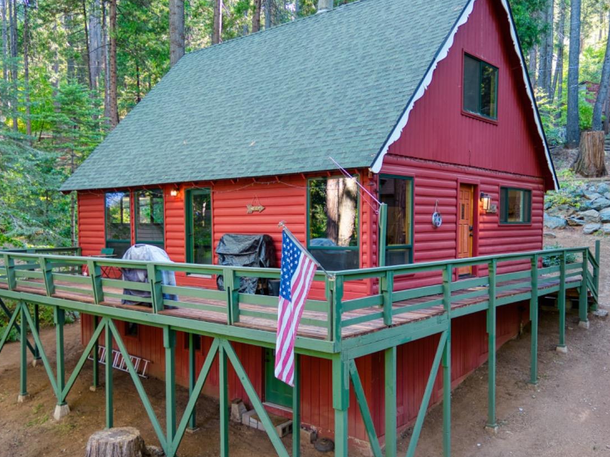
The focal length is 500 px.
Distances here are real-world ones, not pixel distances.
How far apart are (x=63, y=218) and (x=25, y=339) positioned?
803 cm

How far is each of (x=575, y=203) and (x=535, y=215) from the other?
867 cm

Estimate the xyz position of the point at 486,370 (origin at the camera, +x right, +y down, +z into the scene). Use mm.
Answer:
(3896, 3078, 10886)

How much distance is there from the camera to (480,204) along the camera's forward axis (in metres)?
11.3

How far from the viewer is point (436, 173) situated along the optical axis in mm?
9757

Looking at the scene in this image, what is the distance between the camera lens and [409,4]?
37.7ft

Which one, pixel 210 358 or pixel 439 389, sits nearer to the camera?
pixel 210 358

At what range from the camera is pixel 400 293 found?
6811 millimetres

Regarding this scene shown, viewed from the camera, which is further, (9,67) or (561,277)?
(9,67)

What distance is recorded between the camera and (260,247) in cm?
910

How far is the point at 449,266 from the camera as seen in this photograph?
308 inches

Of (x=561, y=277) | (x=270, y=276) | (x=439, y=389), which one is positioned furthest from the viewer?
(x=561, y=277)

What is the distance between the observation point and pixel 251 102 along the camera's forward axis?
11607 mm

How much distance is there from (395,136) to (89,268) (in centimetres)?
586

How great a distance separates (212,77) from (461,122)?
7017mm

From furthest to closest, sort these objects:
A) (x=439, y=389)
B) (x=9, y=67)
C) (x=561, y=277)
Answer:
(x=9, y=67)
(x=561, y=277)
(x=439, y=389)

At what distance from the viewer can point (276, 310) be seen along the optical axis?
7.28 metres

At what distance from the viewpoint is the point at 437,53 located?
9208 mm

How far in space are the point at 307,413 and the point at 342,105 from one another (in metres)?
5.69

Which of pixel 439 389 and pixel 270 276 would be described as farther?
pixel 439 389

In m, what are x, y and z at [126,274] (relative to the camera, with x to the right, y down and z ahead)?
(-3.27, 0.84, 8.98)

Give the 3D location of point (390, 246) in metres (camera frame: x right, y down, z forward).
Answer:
(1.44, 0.31, 8.65)

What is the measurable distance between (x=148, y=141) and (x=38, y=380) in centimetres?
659
